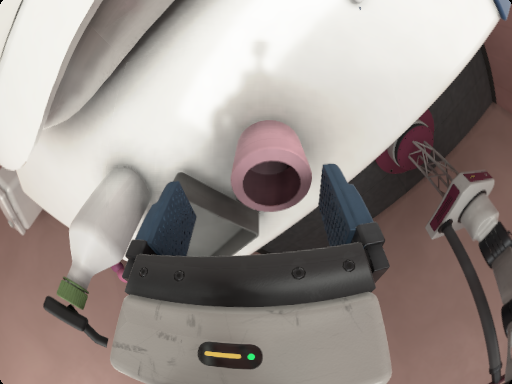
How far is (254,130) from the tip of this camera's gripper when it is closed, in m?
0.051

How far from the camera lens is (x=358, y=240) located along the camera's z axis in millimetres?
72

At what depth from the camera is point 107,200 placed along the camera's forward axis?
0.487 ft

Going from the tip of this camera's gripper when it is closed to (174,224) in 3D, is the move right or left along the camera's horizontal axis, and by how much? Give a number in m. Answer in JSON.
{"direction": "left", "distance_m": 0.048}

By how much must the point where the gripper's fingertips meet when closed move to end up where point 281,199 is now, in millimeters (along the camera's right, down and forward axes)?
(25, 5, 32)

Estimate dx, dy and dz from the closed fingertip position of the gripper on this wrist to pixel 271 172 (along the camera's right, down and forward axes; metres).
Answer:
(0.019, -0.021, 0.061)

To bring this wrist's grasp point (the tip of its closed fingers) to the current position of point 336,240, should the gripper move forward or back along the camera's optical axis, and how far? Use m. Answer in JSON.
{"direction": "back", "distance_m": 0.037}

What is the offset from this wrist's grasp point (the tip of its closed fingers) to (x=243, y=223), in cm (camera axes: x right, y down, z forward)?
(-1.1, 3.3, 7.3)

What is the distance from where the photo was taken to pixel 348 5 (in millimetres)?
85

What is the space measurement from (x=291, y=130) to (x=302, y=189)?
0.052 metres

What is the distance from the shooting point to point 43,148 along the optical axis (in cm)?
15.9

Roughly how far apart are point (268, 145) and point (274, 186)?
6.4cm

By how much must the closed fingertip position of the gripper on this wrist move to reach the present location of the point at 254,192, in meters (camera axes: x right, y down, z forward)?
(0.002, -0.001, 0.037)

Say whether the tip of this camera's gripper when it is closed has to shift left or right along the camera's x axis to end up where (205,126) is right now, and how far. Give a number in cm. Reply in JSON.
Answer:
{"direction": "left", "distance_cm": 4.3}

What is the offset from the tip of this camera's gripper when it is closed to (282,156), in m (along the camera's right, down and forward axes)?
(0.020, -0.024, -0.010)

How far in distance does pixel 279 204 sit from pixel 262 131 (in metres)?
0.058

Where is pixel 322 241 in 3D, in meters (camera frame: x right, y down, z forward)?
(0.654, 0.487, 1.764)

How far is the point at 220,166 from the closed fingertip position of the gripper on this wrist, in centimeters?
7.4

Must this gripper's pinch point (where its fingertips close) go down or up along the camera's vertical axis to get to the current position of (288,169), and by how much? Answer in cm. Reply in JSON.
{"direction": "up", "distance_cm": 2.3}

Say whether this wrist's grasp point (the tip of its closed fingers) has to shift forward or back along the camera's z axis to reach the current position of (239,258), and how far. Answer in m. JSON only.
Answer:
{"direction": "back", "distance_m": 0.065}
